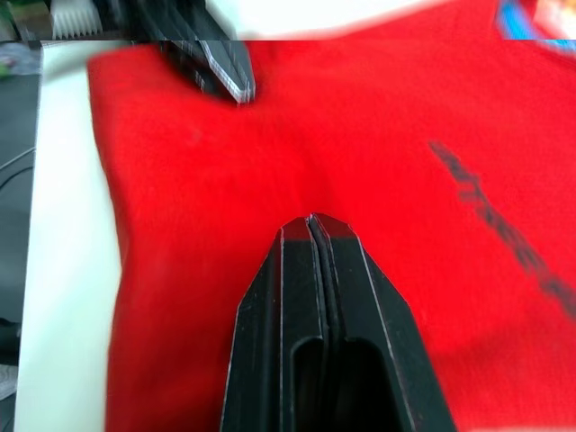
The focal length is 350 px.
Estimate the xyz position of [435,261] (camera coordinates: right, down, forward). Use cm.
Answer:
(3.9, 1.3, 9.4)

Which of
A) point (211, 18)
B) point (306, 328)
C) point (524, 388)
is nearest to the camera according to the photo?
point (306, 328)

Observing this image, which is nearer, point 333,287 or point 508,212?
point 333,287

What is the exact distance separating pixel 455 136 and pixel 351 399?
10.2 cm

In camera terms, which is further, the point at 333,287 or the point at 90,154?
the point at 90,154

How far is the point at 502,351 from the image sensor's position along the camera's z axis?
8.0 cm

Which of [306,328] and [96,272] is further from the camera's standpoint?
[96,272]

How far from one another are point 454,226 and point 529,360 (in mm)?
38

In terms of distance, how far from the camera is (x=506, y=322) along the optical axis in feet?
0.272

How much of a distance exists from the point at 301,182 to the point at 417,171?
3.7 cm

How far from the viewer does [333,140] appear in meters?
0.124

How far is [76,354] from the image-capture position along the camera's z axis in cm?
9.2

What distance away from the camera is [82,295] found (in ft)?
0.336

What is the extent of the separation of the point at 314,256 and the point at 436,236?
0.165 feet

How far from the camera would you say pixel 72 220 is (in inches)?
4.67

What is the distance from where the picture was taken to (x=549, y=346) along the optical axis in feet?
0.255

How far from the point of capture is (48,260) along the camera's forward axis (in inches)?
4.30

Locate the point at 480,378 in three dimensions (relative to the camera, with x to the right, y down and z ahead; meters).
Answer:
(0.042, 0.037, 0.077)

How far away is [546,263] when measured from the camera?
9.2 centimetres

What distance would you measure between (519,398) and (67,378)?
0.348 ft

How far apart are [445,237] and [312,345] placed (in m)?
0.063

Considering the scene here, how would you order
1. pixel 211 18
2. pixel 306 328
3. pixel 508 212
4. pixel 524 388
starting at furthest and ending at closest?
pixel 211 18 > pixel 508 212 > pixel 524 388 > pixel 306 328

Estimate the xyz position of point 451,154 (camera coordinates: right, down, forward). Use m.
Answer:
(0.055, -0.020, 0.119)
